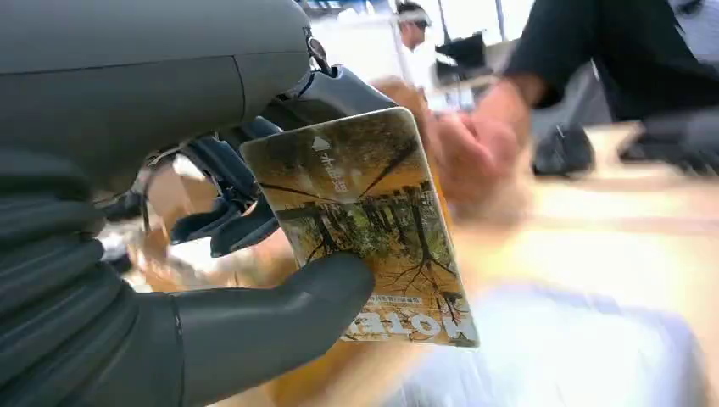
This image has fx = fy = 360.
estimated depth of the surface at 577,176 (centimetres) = 36
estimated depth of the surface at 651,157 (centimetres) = 34
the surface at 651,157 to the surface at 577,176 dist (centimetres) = 6
